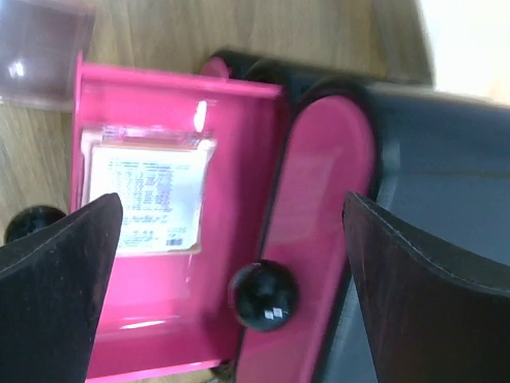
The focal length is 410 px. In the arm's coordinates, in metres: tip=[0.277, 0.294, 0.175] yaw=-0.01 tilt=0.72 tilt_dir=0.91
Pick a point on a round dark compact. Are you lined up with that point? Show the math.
Round dark compact: at (263, 288)
Going straight down, the gripper lands at: (167, 145)
Gap right in the picture ≈ 0.014 m
Gap up in the picture ≈ -0.044 m
Picture right, in the arm's axes = (cos(yaw), sin(yaw)) = (cos(-0.01), sin(-0.01)) = (1.000, -0.010)
Picture up, in the arm's axes = (-sin(yaw), cos(yaw)) = (0.010, 1.000)
Move = gap right × picture right + gap up × picture up = 0.014 × (1.000, -0.010) + (-0.044) × (0.010, 1.000) = (0.014, -0.044) m
New position = tip + move = (0.277, 0.294) + (0.014, -0.044) = (0.291, 0.250) m
Distance to move = √(0.014² + (-0.044)²) = 0.046 m
Lined up (within 0.02 m)? 0.046 ≥ 0.02, so no
